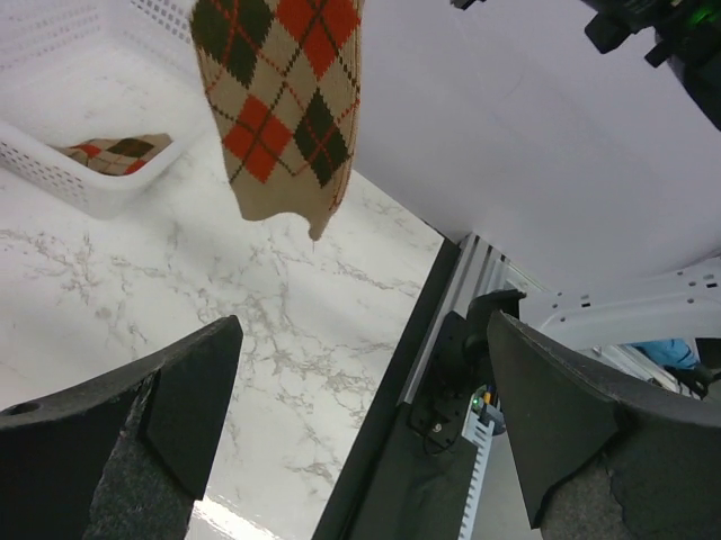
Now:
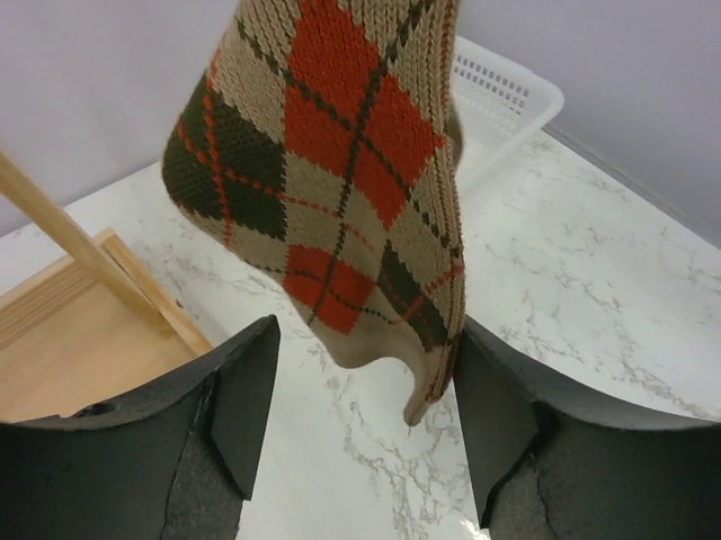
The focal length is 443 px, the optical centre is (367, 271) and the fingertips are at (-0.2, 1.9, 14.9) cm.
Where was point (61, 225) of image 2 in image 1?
out of view
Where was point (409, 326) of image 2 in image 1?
[310, 170]
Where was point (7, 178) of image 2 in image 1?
out of view
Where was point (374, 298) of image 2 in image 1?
[288, 149]
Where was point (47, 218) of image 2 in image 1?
out of view
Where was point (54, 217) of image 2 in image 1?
out of view
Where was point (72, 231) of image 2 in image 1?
out of view
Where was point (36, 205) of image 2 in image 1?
out of view
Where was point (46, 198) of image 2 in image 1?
out of view
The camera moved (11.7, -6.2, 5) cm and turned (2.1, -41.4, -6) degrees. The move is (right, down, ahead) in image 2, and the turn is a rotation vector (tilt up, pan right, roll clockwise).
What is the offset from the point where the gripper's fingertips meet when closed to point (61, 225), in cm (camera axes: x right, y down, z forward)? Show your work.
Match in image 1: out of view, so can't triangulate
Estimated depth ~ 30.3 cm
Right of the camera ~ -21.2 cm
Down from the camera ~ -3.2 cm
Offset = (right, down, depth) - fingertips = (-21.2, -3.2, 30.3) - (-0.2, 1.9, 14.9) = (-21.0, -5.1, 15.4) cm
Is that point where the fingertips would close? no
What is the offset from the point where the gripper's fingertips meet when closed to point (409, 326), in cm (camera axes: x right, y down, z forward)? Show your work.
Match in image 1: (310, 170)
Lens distortion: small
With the camera's turn undone = (310, 170) rotated by (-2.1, 41.4, 6) degrees = (679, 182)
Parallax in x = 679 - 409 = 270 px
Pixels from centre = 679 - 367 = 312 px
Depth = (focal length * move right - pixels from centre * move ahead) / parallax = (443 * 11.7 - 312 * 5) / 270 = (5183.1 - 1560) / 270 = 3623.1 / 270 = 13.4 cm
Right of the camera = (x - centre x) * depth / focal length = (409 - 367) * 13.4 / 443 = 1.3 cm
Down from the camera = (y - centre y) * depth / focal length = (326 - 271) * 13.4 / 443 = 1.7 cm
Offset = (right, down, depth) - fingertips = (1.3, 1.7, 13.4) - (-0.2, 1.9, 14.9) = (1.5, -0.2, -1.5) cm
Is that point where the fingertips would close? maybe
